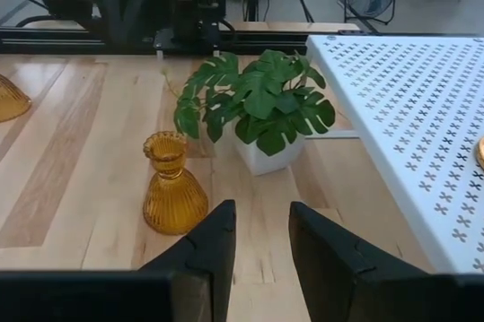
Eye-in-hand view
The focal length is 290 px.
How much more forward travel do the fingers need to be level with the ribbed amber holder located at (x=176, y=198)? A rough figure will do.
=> 16 cm
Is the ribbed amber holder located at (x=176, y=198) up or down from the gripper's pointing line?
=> down
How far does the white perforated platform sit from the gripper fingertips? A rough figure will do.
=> 22 cm
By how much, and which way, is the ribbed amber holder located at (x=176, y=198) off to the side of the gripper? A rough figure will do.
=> left: 7 cm
